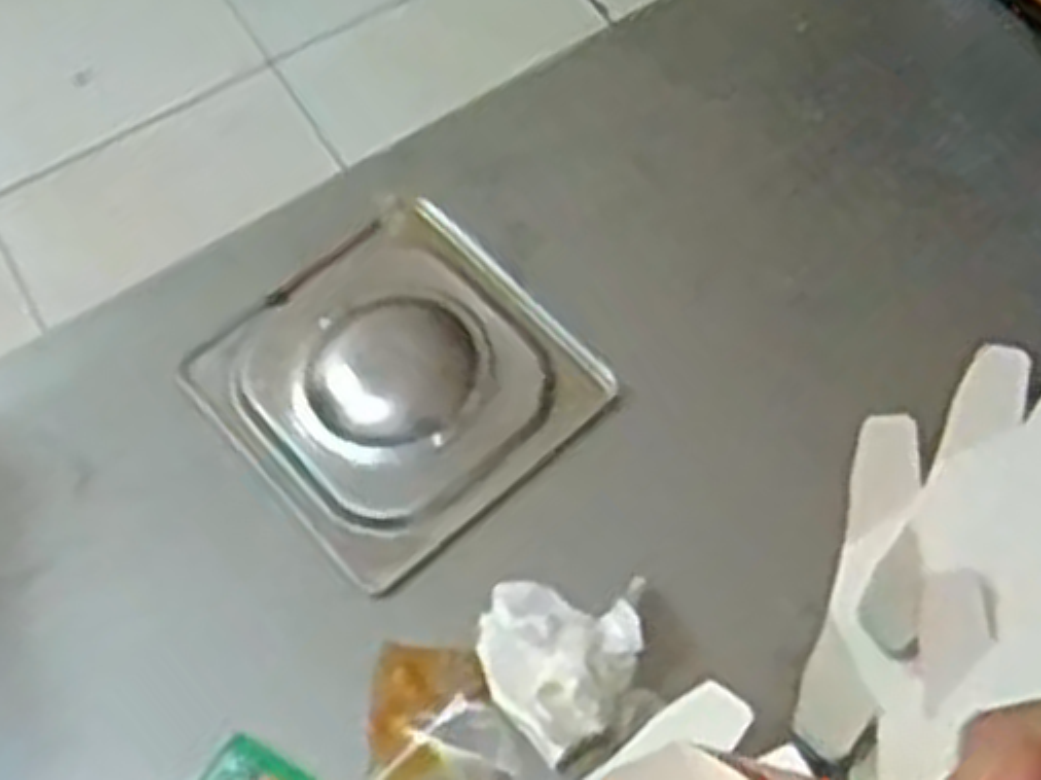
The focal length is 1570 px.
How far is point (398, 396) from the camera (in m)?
0.80
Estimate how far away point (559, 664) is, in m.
0.68
